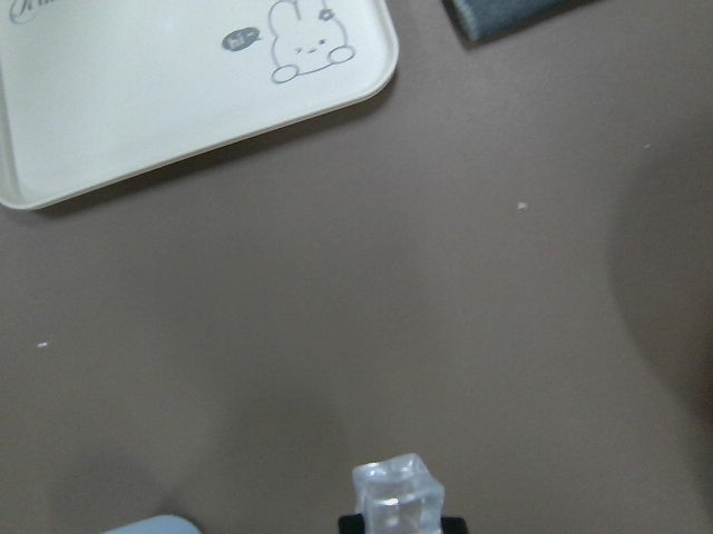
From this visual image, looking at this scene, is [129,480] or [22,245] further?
[22,245]

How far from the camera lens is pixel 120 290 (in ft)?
1.16

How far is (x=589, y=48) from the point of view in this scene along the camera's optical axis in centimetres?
33.2

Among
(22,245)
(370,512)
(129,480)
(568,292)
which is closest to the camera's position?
(370,512)

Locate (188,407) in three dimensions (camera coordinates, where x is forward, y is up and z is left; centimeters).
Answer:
(33.2, -9.2, 10.9)

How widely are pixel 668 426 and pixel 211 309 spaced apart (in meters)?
0.28

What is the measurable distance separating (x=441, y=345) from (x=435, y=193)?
0.10 metres

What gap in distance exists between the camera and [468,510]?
29.8cm

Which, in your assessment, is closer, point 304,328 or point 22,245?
point 304,328

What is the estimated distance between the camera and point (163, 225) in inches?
14.00

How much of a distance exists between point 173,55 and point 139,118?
0.173ft

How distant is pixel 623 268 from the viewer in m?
0.31

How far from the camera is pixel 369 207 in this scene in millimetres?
336

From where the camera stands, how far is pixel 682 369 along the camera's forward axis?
0.29 meters

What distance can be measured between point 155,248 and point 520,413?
25.9 centimetres

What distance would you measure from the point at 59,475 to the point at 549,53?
424 millimetres

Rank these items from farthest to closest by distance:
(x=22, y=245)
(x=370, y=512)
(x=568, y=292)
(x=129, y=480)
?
1. (x=22, y=245)
2. (x=129, y=480)
3. (x=568, y=292)
4. (x=370, y=512)

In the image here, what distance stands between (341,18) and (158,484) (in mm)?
334

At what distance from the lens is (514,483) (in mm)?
296

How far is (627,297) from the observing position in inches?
11.97

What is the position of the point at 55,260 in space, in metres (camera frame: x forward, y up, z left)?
(0.363, 0.003, 0.214)

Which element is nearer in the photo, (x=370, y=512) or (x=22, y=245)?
(x=370, y=512)

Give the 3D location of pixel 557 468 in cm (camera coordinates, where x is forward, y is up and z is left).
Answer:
(29.4, -11.7, -11.4)
